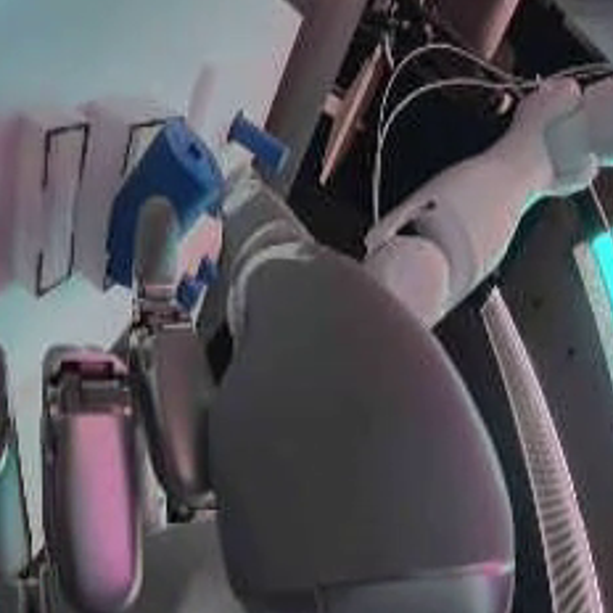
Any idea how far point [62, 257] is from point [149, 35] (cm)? 8.4 cm.
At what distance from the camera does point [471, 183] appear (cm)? 39.6 cm.
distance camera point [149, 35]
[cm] 12.2 cm.
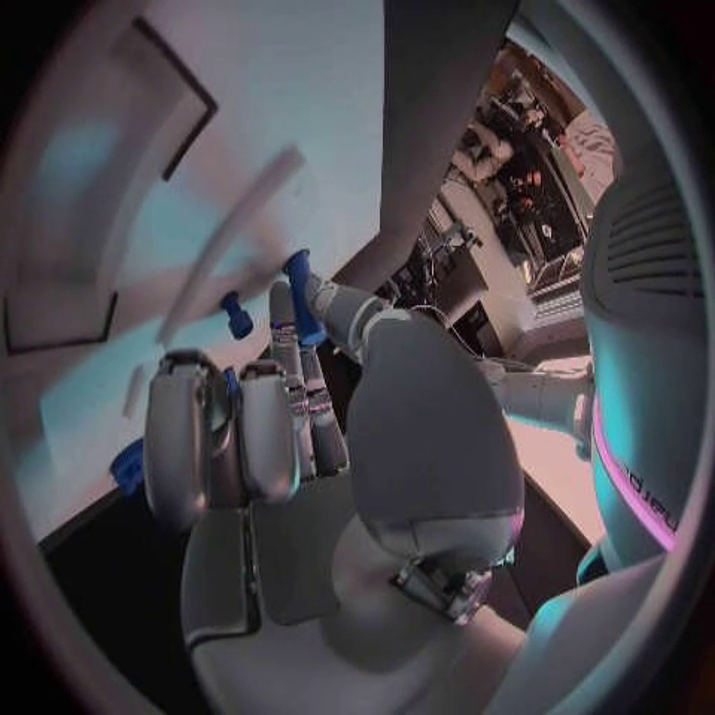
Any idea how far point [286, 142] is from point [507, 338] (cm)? 342.6 cm.
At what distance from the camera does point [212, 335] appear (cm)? 11.7 cm.
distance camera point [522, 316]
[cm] 240.4 cm.
